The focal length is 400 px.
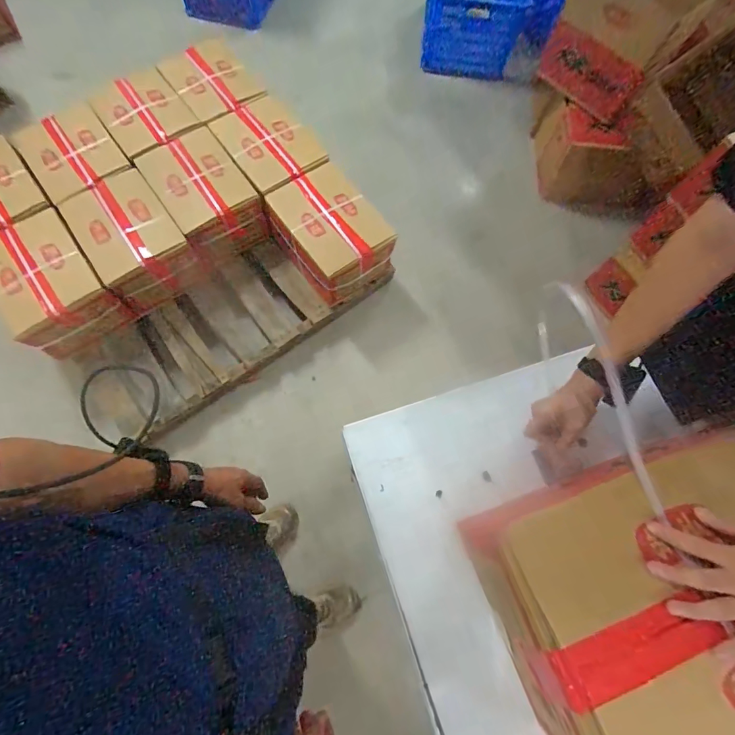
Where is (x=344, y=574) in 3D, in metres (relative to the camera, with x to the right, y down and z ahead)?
(-0.076, 0.666, 1.281)

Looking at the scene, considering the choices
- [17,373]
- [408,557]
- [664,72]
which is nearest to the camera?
[408,557]

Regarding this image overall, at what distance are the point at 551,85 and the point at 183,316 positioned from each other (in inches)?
67.21

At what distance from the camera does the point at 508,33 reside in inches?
71.70

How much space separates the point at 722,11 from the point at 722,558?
1612mm

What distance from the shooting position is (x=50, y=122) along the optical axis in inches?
51.50

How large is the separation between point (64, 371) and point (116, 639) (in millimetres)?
1136

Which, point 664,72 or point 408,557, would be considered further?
point 664,72

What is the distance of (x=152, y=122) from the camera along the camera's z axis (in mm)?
1372

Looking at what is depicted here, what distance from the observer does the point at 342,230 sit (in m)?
1.320

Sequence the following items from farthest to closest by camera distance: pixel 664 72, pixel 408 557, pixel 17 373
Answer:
pixel 664 72 → pixel 17 373 → pixel 408 557

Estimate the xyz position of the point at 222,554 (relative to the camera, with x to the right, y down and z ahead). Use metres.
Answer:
(-0.196, 0.253, 0.531)

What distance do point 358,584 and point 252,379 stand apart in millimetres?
766

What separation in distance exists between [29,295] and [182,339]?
43.3 centimetres

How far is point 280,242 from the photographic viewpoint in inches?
52.70

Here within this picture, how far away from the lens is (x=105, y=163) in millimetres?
1298

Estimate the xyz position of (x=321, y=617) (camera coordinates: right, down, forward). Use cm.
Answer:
(-13.4, 71.9, 114.1)

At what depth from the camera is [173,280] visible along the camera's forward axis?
130.0cm

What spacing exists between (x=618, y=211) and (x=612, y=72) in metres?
0.477

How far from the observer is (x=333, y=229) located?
1.294m

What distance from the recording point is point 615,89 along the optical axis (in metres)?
1.451

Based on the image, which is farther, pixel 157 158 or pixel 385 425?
pixel 157 158
